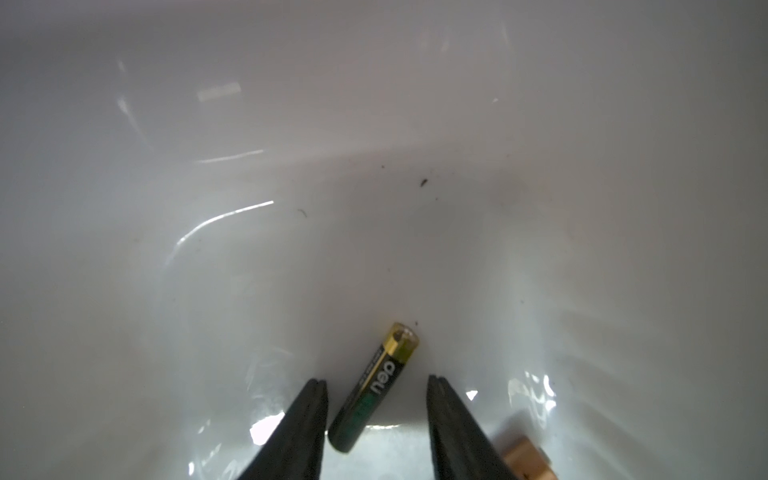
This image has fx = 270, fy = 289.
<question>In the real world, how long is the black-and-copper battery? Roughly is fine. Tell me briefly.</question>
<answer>Probably 5 cm.</answer>
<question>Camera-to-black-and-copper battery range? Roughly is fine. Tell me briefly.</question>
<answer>Roughly 9 cm.</answer>
